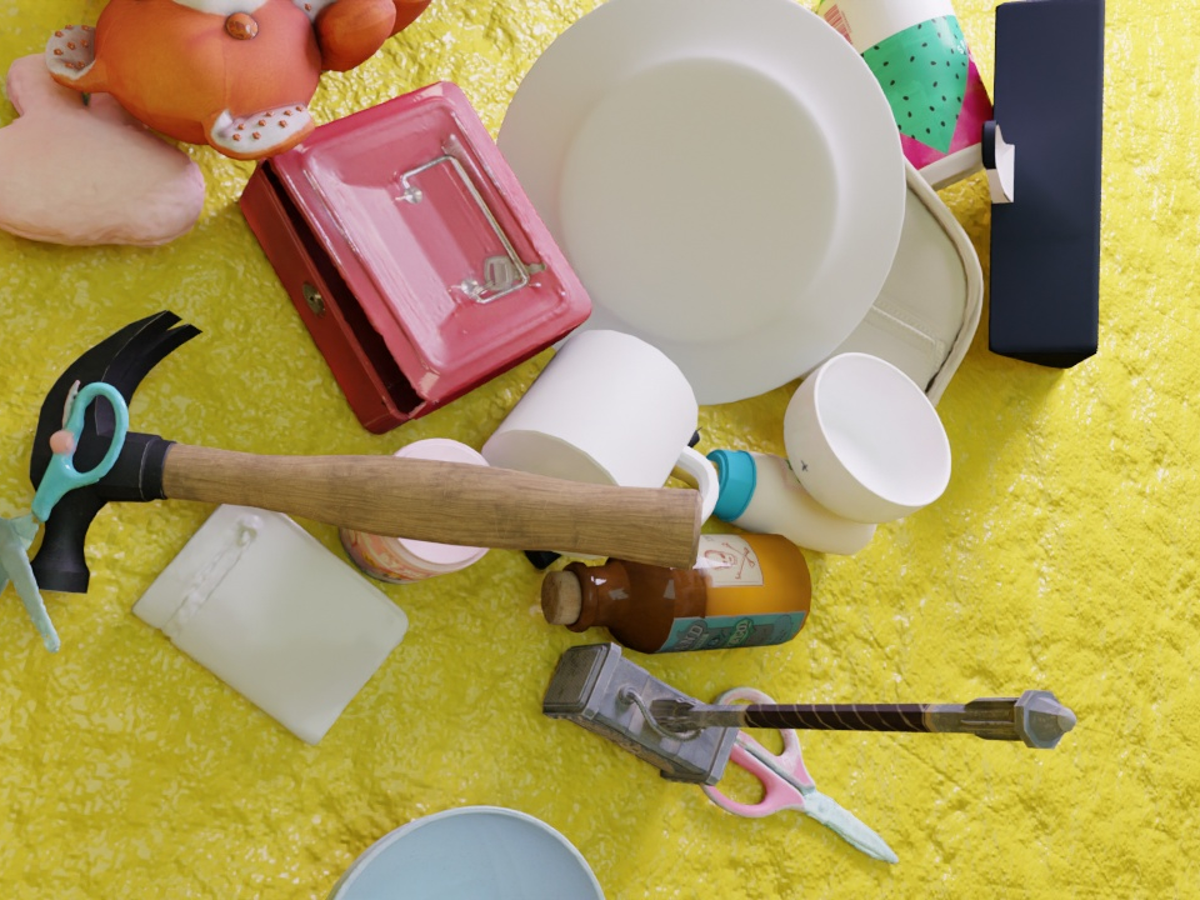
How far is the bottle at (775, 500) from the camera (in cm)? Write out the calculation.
Edge pixels: (676, 467), (876, 528)
Real size parallel to the image plane ≈ 13.0 cm
Size in the image = √((876 - 676)² + (528 - 467)²) = 209 px
Focal length ≈ 1150 px
Depth = focal length × real size / size in the image = 1150 × 13.0 / 209 = 71.5 cm
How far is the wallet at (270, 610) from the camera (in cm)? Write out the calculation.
Edge pixels: (185, 544), (363, 687)
Real size parallel to the image plane ≈ 11.4 cm
Size in the image = √((363 - 185)² + (687 - 544)²) = 228 px
Depth = focal length × real size / size in the image = 1150 × 11.4 / 228 = 57.5 cm
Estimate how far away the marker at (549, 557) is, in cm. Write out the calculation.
Edge pixels: (529, 563), (700, 439)
Real size parallel to the image plane ≈ 12.7 cm
Size in the image = √((700 - 529)² + (563 - 439)²) = 211 px
Depth = focal length × real size / size in the image = 1150 × 12.7 / 211 = 69.2 cm
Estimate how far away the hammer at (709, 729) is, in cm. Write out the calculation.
Edge pixels: (547, 688), (1055, 746)
Real size parallel to the image plane ≈ 23.5 cm
Size in the image = √((1055 - 547)² + (746 - 688)²) = 511 px
Depth = focal length × real size / size in the image = 1150 × 23.5 / 511 = 52.9 cm
